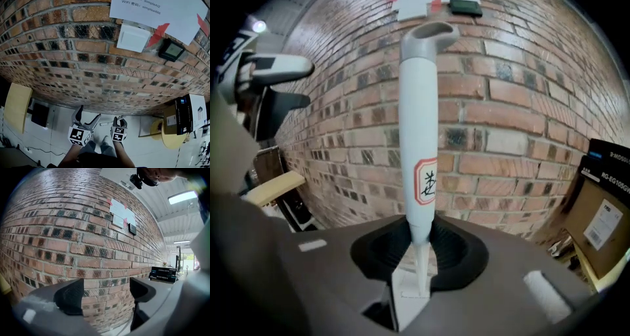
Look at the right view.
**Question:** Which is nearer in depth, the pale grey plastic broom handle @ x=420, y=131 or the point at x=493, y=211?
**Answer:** the pale grey plastic broom handle @ x=420, y=131

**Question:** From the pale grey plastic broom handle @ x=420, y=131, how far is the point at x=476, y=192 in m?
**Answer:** 0.258 metres

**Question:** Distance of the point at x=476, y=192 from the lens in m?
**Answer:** 0.245 metres

